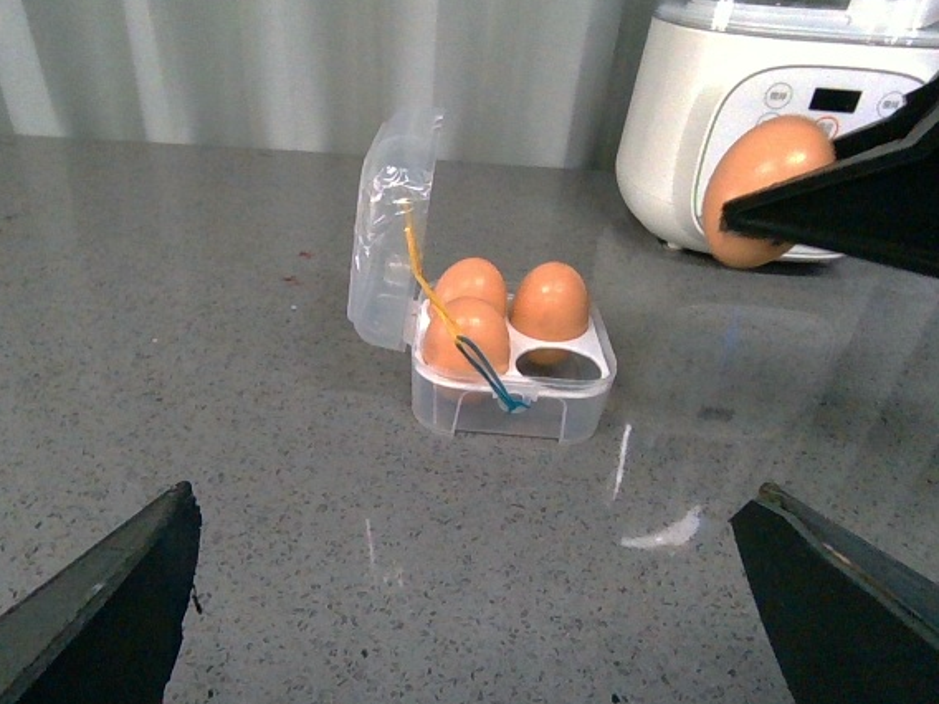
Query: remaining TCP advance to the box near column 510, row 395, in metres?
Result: ~0.178 metres
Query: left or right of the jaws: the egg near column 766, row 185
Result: right
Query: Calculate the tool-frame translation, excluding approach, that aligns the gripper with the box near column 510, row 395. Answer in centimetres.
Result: right: 3.8 centimetres, down: 9.2 centimetres
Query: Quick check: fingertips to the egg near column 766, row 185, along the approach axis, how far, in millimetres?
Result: ~141 millimetres
